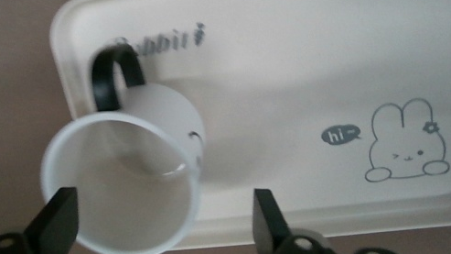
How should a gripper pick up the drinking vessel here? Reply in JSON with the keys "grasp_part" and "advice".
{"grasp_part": "handle or rim", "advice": "Grip it firmly but gently, and lift it slowly so it doesn't slip or knock against anything."}
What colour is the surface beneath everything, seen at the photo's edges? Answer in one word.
Brown
Distance from the end of the fingers to the spot seen at 403,143, please. Reply in plain English.
Looks like 19.7 centimeters.
In the direction the fingers point, how far is the cup seen at 123,190 ahead of the jaws? Reply in plain English.
9.7 centimeters in the pointing direction.
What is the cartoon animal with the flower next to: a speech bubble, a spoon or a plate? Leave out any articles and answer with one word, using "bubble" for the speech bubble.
bubble
